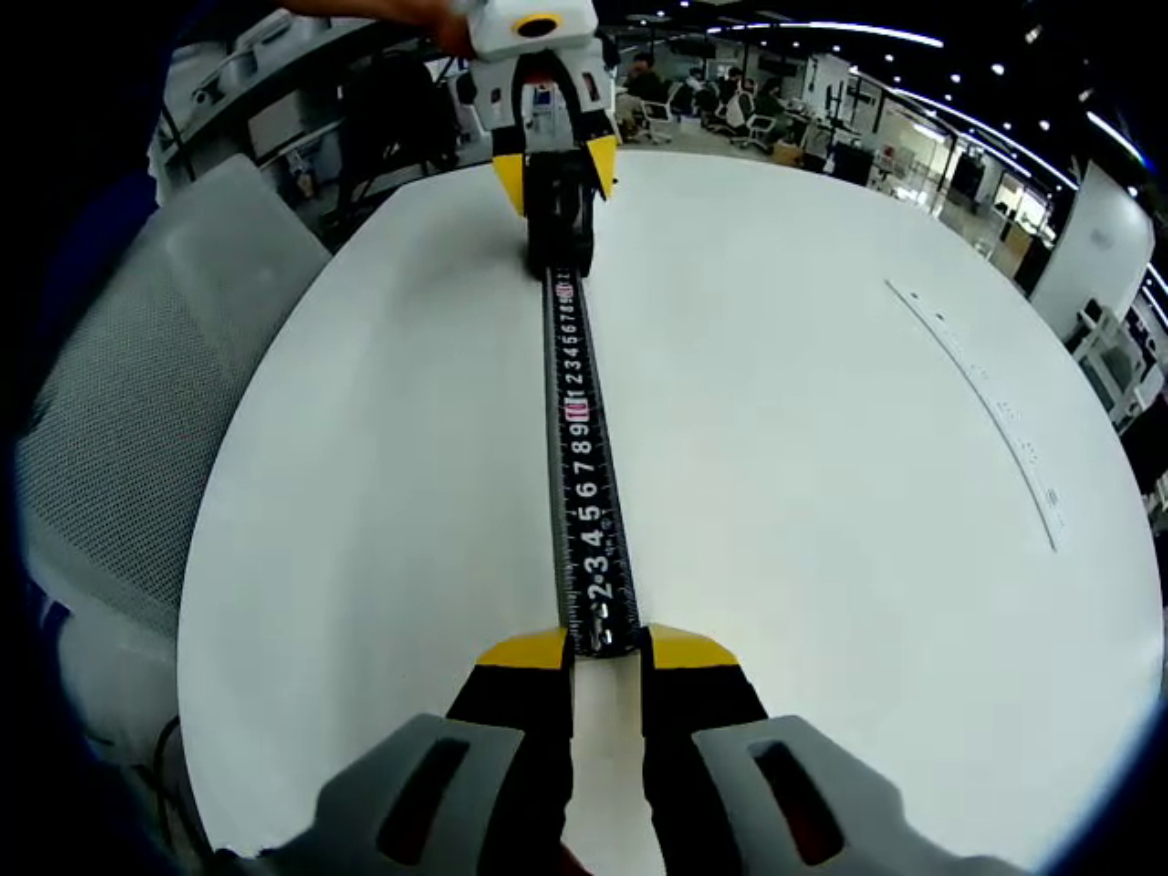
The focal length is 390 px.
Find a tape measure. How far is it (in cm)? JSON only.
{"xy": [594, 573], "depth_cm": 12.6}
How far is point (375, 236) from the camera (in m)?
0.346
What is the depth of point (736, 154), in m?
3.237
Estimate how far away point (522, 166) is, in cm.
21.0
